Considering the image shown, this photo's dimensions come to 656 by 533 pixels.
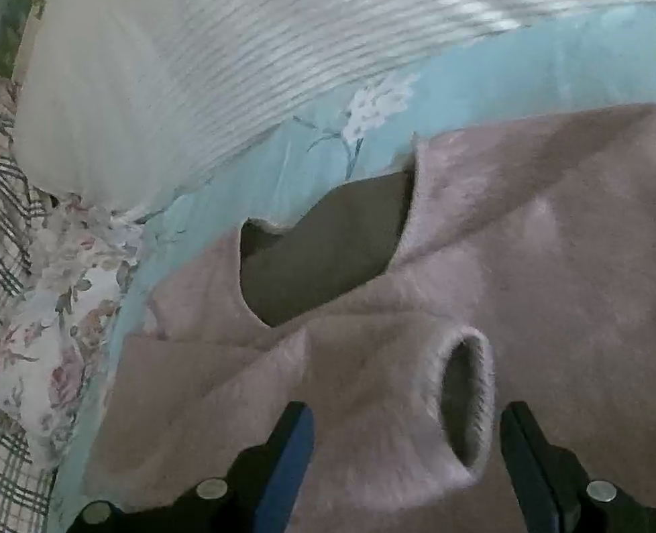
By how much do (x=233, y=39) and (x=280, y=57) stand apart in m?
0.053

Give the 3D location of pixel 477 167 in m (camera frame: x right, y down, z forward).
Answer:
(0.079, -0.055, 0.209)

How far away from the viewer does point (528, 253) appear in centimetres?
16.2

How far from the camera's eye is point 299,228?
29.8 centimetres

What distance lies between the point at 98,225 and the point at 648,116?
0.756m

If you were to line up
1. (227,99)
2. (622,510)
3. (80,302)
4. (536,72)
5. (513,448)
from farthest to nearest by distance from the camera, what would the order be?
(80,302)
(227,99)
(536,72)
(513,448)
(622,510)

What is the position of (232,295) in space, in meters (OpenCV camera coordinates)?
(-0.075, 0.021, 0.316)

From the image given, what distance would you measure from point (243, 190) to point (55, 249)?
1.491 ft

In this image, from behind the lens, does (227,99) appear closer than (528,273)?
No

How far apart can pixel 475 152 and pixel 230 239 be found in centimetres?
21.9

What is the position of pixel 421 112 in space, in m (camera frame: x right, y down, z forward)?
(0.068, -0.121, 0.300)

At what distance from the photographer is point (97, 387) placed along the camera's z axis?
1.714 feet

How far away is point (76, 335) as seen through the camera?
57.1 centimetres

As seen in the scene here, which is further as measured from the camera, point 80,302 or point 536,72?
point 80,302

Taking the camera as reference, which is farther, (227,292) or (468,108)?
(227,292)

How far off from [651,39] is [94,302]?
726mm

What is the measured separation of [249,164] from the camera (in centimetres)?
45.5

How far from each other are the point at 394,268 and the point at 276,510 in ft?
0.515

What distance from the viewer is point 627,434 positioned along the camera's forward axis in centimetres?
10.1

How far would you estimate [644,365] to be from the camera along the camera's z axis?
10.6 cm

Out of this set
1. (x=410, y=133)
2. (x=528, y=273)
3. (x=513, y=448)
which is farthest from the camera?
(x=410, y=133)

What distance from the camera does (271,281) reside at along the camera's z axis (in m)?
0.293

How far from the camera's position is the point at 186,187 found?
550 millimetres
